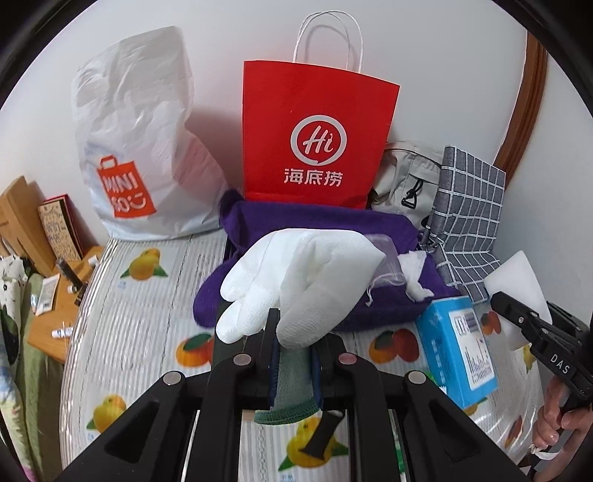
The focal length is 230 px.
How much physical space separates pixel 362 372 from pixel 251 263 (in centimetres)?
8.0

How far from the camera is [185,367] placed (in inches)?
9.04

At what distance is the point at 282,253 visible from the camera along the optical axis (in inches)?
4.47

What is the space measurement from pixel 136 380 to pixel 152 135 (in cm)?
29.4

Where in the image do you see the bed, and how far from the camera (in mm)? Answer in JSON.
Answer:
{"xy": [122, 333], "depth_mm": 236}

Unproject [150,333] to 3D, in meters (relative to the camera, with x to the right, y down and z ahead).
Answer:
(-0.189, 0.100, 0.248)

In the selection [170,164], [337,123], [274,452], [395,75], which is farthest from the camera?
[395,75]

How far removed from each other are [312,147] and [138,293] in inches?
13.46

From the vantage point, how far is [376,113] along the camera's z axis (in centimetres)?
27.4

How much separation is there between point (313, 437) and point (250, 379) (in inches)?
8.14

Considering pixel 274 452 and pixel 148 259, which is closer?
pixel 274 452

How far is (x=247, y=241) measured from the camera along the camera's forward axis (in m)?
0.361

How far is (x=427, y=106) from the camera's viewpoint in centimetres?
35.6

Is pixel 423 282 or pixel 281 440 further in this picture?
pixel 423 282

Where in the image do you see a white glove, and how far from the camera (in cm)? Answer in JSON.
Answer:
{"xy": [300, 281], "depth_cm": 10.2}

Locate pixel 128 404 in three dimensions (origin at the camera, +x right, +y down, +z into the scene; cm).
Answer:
(-20.1, 17.8, 17.9)

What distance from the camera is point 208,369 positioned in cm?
23.4

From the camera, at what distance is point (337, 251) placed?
0.358 ft

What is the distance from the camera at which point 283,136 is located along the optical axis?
30.0 cm
